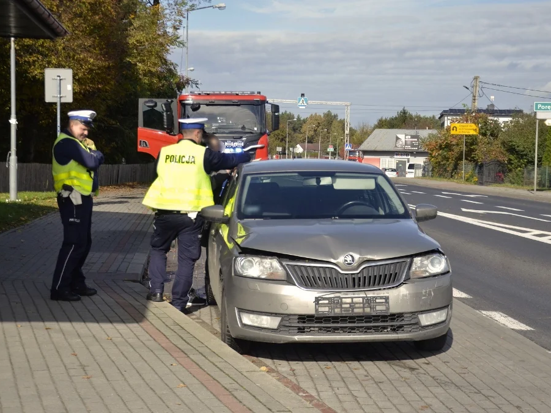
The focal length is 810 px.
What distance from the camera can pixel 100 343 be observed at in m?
6.08

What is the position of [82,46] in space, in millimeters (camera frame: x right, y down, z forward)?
(-6813, -5680, 28837)

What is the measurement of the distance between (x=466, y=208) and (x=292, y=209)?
19696mm

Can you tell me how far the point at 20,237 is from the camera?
13106mm

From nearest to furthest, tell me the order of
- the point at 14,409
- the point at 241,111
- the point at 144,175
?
the point at 14,409
the point at 241,111
the point at 144,175

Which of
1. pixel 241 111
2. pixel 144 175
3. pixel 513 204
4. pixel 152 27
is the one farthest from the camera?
pixel 144 175

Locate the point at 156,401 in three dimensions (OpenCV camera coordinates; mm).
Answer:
(-691, 1132, 4712)

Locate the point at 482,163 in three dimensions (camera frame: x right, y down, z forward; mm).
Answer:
(15503, -3234, 60440)

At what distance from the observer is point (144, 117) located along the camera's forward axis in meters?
21.5

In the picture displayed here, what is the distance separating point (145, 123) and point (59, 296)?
14442 millimetres

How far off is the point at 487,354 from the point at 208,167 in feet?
10.4

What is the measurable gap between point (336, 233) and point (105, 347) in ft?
6.36

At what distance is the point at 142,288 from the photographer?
869 centimetres

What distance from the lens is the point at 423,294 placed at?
6.06 meters

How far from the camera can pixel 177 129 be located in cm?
2161

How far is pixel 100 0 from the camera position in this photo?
29780mm

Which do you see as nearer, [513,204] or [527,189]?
[513,204]

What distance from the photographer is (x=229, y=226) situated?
7.01m

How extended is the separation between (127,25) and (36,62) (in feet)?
28.5

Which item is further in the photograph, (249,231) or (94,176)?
(94,176)

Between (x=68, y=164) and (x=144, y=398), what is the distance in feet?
12.0

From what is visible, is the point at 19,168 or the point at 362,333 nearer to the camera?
the point at 362,333

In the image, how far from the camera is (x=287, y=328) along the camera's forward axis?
5.98m
